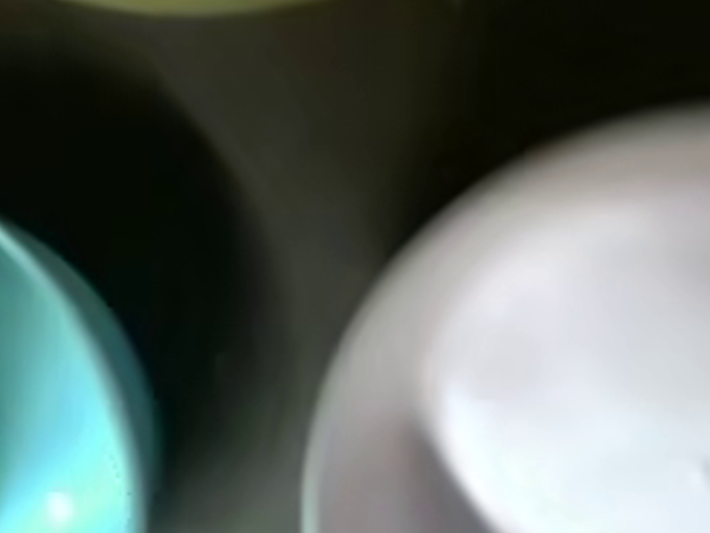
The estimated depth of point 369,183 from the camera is 19 cm.
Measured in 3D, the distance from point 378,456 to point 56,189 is 9 cm.
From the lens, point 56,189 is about 20 cm away.
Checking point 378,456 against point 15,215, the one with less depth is point 378,456.
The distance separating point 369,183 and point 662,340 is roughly 6 cm.
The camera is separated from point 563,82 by 18 cm.
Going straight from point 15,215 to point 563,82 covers 11 cm.
